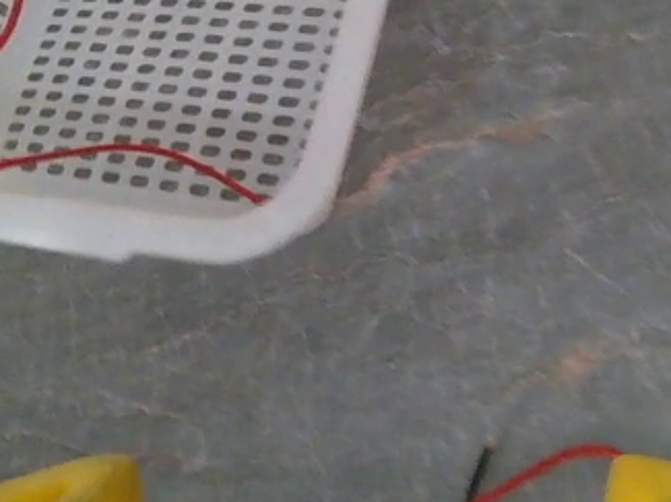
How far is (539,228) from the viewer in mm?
322

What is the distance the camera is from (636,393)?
0.964 feet

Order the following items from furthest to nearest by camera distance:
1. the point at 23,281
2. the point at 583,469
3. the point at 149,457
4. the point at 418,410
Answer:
the point at 23,281 → the point at 149,457 → the point at 418,410 → the point at 583,469

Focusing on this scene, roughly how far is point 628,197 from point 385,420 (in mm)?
130

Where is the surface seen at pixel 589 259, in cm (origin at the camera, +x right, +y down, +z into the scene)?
(9.9, 0.3, 31.2)

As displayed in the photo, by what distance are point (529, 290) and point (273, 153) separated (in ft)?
0.418

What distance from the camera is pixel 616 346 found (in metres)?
0.301

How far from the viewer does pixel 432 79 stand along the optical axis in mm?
355

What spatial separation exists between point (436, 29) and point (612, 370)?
16.8cm

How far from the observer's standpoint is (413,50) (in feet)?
1.189

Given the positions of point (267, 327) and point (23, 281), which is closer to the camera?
point (267, 327)

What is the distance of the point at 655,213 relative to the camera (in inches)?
12.18

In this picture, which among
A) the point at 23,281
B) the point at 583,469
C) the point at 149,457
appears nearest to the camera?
the point at 583,469

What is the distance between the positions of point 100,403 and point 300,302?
0.099 meters

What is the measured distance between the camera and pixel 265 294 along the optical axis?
0.351 m

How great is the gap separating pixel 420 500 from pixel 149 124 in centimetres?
21.0

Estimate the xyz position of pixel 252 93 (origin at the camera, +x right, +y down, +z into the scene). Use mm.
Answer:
(-38, -73, 372)

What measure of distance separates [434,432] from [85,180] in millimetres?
200

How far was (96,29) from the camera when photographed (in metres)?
0.410

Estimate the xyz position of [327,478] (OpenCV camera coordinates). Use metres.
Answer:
(-0.003, 0.088, 0.321)

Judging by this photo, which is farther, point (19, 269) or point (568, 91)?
point (19, 269)

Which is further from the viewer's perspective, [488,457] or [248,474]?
[248,474]

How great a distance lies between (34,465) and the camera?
0.362 metres
